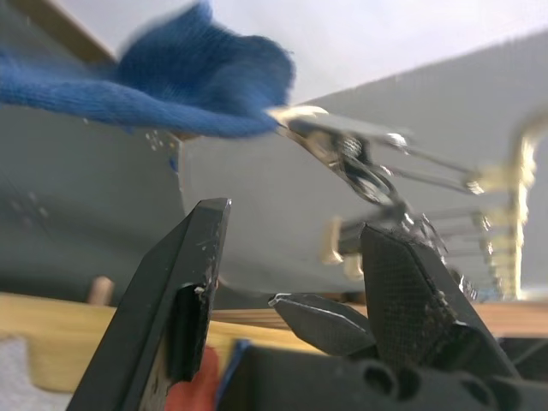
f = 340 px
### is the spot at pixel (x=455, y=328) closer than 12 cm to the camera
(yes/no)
Yes

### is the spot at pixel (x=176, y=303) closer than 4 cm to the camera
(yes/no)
No

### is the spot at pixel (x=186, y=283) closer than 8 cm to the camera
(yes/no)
Yes

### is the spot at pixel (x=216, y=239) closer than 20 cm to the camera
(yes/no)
Yes

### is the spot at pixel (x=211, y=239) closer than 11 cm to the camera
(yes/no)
Yes

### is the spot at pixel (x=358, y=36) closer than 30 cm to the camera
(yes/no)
No

